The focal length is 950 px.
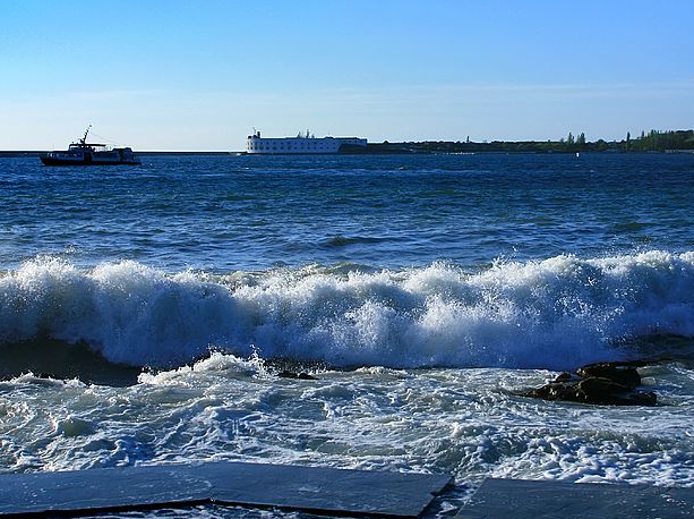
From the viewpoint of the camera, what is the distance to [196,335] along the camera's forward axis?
12985 millimetres

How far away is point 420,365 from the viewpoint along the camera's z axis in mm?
11769

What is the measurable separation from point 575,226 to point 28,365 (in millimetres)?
18025

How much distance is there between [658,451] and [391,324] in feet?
18.7

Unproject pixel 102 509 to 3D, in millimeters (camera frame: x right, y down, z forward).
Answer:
(-1504, 1537, 5871)

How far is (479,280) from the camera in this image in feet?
45.7

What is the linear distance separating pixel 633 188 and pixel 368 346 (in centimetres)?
3806

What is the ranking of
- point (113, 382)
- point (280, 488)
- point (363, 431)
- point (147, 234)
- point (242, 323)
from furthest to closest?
1. point (147, 234)
2. point (242, 323)
3. point (113, 382)
4. point (363, 431)
5. point (280, 488)

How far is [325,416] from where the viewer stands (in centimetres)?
838

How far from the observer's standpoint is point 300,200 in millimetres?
37533

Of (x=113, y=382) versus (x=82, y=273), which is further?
(x=82, y=273)

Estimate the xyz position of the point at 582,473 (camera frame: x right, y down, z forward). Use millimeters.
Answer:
(1653, 1498, 6608)

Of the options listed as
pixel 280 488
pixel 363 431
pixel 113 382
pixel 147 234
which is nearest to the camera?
pixel 280 488

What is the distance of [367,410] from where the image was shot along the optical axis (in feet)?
28.1

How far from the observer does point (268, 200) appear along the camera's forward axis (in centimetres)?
3757

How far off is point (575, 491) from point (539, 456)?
0.94m

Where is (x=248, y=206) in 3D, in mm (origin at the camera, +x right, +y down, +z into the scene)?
(-3498, -1870, 33914)

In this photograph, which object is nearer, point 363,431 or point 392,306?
point 363,431

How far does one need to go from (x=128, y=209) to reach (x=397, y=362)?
23035mm

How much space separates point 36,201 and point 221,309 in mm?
26330

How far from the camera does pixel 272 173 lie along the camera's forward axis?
7333 centimetres

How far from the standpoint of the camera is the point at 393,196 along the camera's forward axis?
39.4 metres

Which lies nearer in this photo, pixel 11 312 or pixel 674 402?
pixel 674 402
